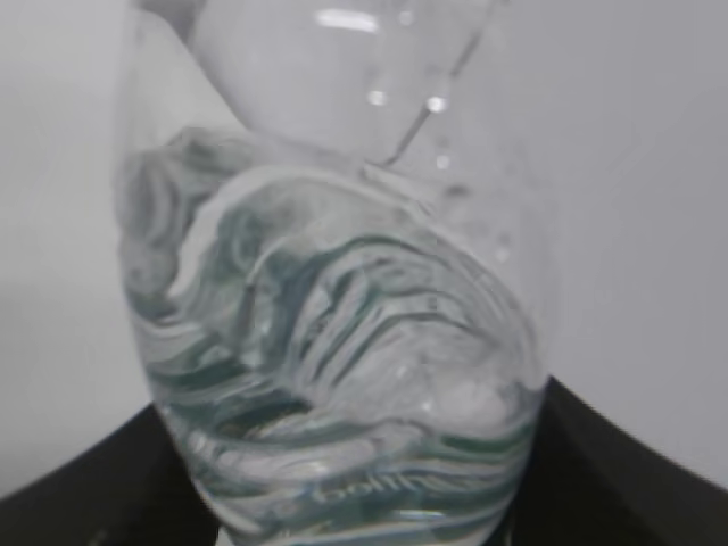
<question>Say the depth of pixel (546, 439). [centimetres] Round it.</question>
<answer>8 centimetres from the camera.</answer>
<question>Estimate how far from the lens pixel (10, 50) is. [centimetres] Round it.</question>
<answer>It's about 42 centimetres away.</answer>
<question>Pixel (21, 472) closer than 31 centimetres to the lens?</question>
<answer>Yep</answer>
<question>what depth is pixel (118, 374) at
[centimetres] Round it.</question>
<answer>The depth is 27 centimetres.</answer>
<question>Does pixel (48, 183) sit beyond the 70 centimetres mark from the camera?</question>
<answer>Nope</answer>
